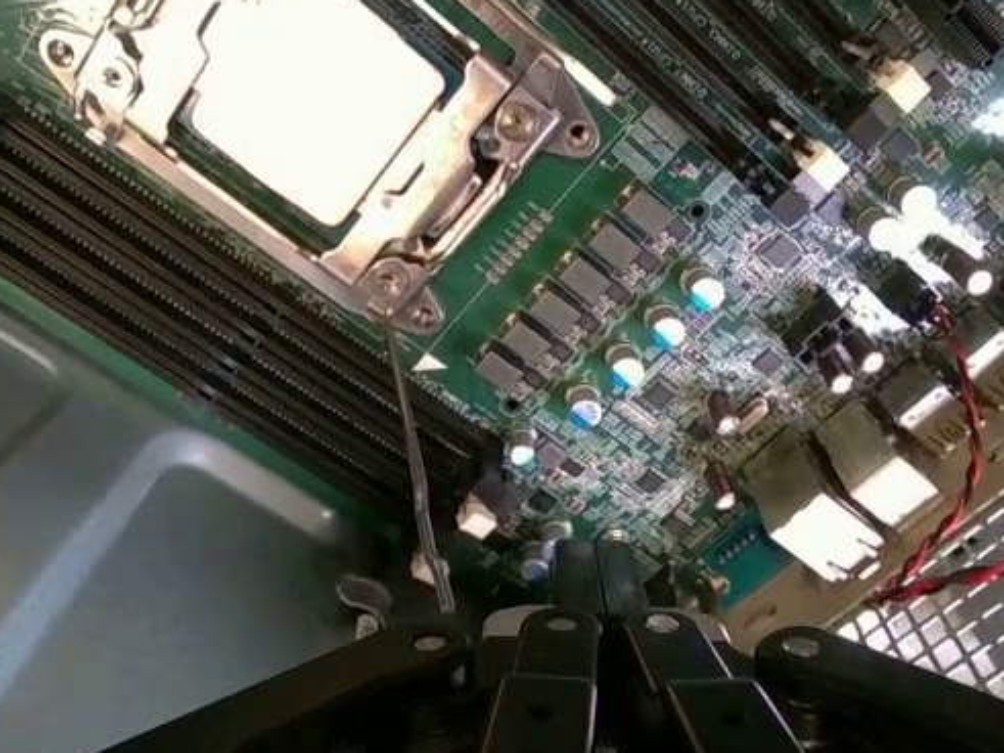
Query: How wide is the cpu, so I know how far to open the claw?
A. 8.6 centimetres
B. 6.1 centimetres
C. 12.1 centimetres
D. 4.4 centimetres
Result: D. 4.4 centimetres
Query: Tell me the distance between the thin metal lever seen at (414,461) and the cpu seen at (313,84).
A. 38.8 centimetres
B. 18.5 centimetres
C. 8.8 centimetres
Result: C. 8.8 centimetres
